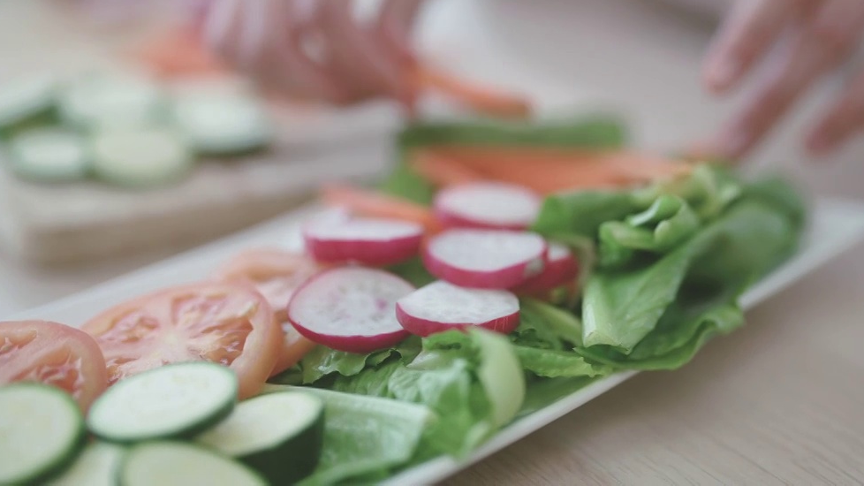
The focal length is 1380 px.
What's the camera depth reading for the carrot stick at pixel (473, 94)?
616mm

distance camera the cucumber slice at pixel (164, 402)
375mm

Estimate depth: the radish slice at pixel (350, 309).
433mm

